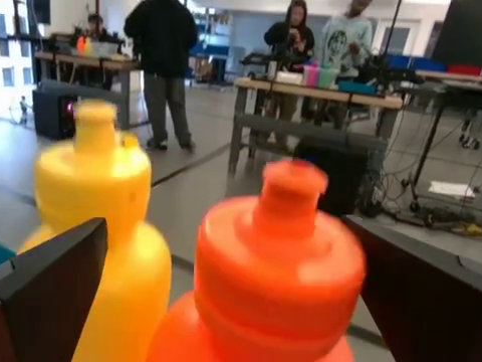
1. gripper axis vs the yellow bottle at (91, 171): inside 3 centimetres? (yes/no)
no
2. how far is the hand from the orange bottle at (265, 312) at the finger tips
Give it in cm. A rough figure will do. Digits only.
4
3. How far does the yellow bottle at (91, 171) lie from the point of view of this shot? Give it in cm. A rough figure will do. Digits only.
12
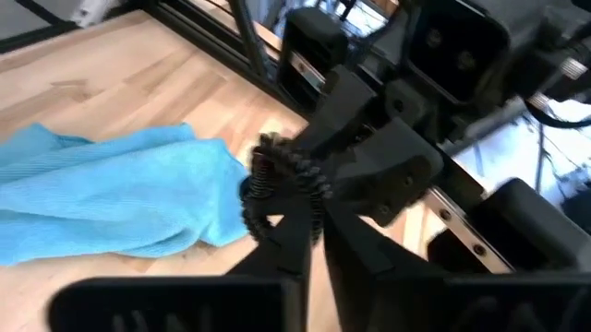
4. how far is the hand from the cloth at (132, 195) at the finger tips
Give it in cm. A rough figure will do. Digits only.
21
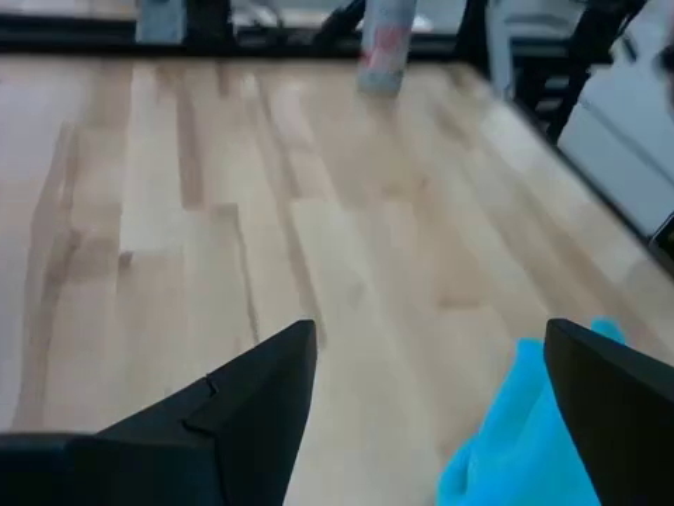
5. how far is the hand from the soft pale blue cloth at (516, 468) at the finger tips
Give it in cm. A rough figure will do. Digits only.
15
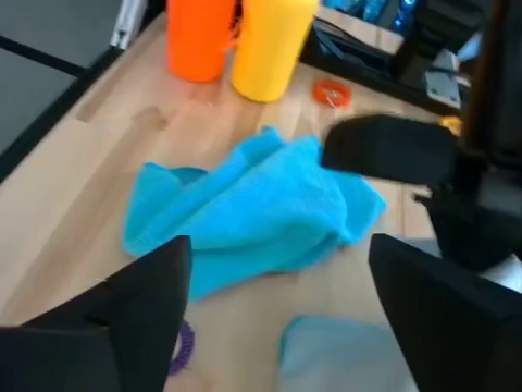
6. how far is the hand from the yellow bottle at (276, 20) at the finger tips
Give it in cm. A rough figure will do. Digits only.
31
